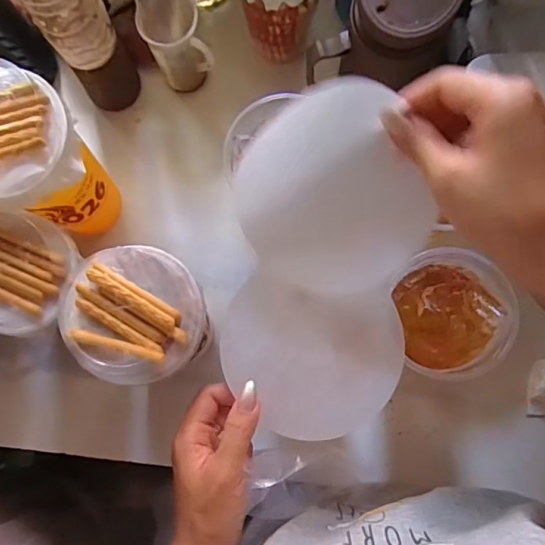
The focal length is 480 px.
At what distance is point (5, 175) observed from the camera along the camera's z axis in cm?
33.4

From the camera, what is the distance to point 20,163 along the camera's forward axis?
337 mm

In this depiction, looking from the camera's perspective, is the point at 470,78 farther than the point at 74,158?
No

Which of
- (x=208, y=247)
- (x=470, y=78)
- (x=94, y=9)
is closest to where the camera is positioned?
(x=470, y=78)

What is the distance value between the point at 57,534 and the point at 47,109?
1.625ft

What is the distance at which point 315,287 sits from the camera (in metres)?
0.332

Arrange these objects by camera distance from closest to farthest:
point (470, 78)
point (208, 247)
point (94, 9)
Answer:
1. point (470, 78)
2. point (94, 9)
3. point (208, 247)

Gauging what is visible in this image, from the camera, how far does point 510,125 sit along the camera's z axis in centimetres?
24.1

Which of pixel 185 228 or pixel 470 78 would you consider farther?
pixel 185 228

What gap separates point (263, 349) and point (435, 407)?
20.9 centimetres

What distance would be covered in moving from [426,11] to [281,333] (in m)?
0.246

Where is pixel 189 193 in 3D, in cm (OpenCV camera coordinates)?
(-8.7, -7.5, 49.6)

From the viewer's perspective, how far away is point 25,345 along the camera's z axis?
46.5 cm

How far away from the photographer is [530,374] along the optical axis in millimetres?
447

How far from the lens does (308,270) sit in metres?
0.331

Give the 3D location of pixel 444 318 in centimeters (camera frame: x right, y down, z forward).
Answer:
(12.6, 3.8, 36.0)

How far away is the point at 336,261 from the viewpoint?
0.330 m

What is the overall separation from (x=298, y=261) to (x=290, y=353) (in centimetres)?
6.4

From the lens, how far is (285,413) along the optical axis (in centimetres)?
32.5

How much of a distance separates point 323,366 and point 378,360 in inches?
1.50

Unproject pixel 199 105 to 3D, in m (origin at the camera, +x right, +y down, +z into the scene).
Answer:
(-0.077, -0.164, 0.508)

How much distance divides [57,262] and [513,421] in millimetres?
421
